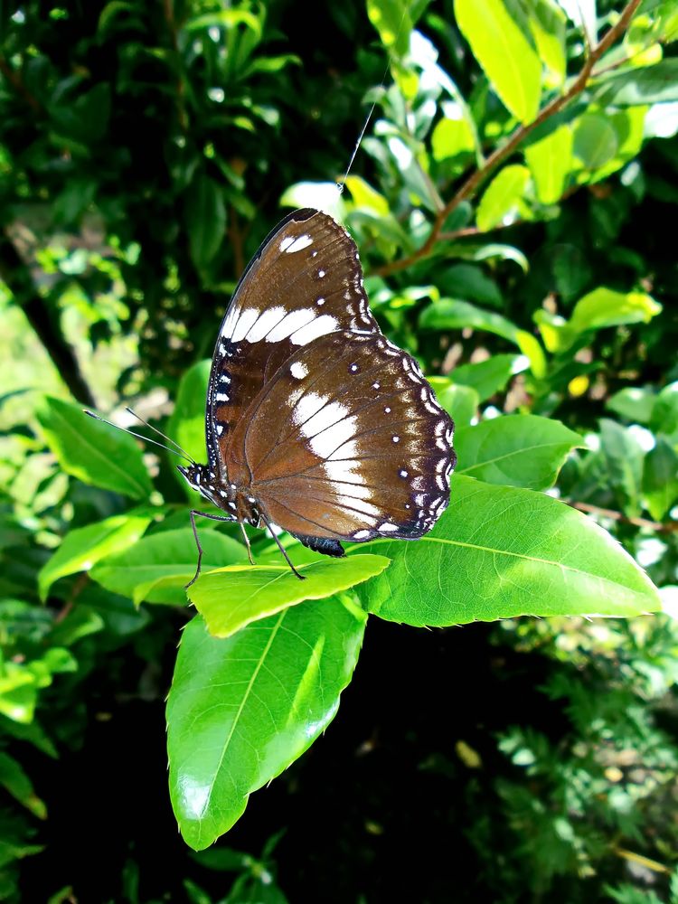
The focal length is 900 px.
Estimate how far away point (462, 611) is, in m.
0.117
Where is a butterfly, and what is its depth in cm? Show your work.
Position in the image: (319, 404)
Opposite edges: (278, 225), (343, 553)
Size in the image = √((343 − 278)² + (553 − 225)²) = 334 px
Actual size ≈ 5.8 cm
Depth = focal length × actual size ÷ size in the image = 900 × 5.8 ÷ 334 = 15.6 cm
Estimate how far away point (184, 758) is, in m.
0.112
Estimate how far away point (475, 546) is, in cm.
12.4
